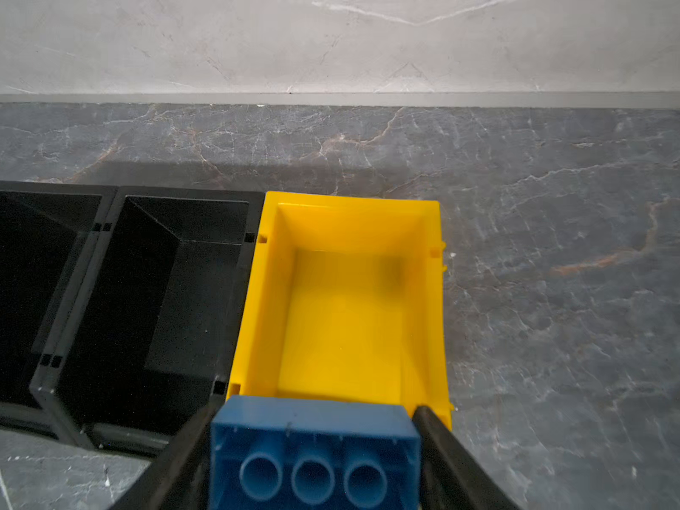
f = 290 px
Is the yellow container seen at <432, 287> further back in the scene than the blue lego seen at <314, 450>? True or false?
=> true
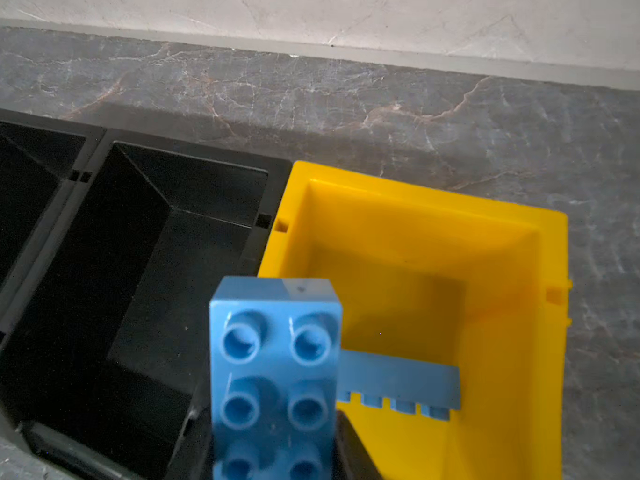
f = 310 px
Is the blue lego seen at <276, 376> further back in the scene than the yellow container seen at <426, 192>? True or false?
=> false
